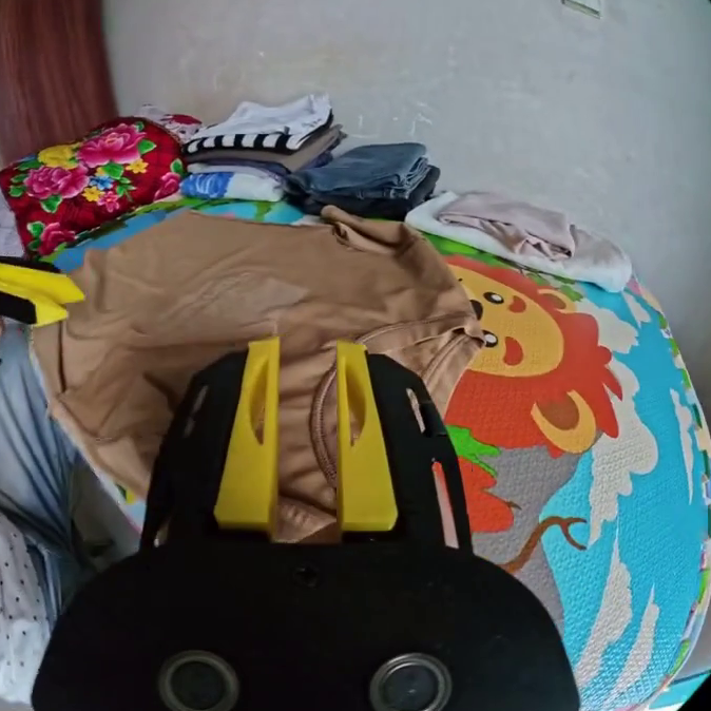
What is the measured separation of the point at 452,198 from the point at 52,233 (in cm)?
117.1

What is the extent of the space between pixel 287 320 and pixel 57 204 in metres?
0.913

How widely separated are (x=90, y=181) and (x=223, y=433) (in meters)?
1.153

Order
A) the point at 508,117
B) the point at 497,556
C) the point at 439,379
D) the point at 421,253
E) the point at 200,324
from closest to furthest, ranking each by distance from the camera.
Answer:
1. the point at 497,556
2. the point at 439,379
3. the point at 200,324
4. the point at 421,253
5. the point at 508,117

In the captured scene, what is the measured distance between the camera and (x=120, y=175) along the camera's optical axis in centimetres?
68.9

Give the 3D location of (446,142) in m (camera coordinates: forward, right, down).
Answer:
(0.753, 0.302, -0.633)

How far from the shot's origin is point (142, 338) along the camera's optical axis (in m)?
0.341

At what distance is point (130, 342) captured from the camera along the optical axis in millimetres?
334

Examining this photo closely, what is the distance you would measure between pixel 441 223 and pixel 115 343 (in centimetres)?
65.8

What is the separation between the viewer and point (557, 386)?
1.026 ft

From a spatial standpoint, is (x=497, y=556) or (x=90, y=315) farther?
(x=90, y=315)

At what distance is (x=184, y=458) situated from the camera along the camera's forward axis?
0.213 feet

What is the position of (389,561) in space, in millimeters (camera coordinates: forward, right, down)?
(49, 8, 39)

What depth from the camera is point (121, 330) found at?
350 mm

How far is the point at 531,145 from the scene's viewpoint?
653 millimetres

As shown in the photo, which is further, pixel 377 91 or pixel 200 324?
pixel 377 91

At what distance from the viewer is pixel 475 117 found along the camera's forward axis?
668mm

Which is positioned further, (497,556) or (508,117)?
(508,117)

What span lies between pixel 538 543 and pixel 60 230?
1.194 metres

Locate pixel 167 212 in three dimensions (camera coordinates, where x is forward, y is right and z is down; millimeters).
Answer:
(726, -566, -444)

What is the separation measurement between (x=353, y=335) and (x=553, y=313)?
12.98 inches

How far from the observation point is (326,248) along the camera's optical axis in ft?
1.738

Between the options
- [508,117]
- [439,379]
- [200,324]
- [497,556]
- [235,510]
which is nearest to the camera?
[235,510]
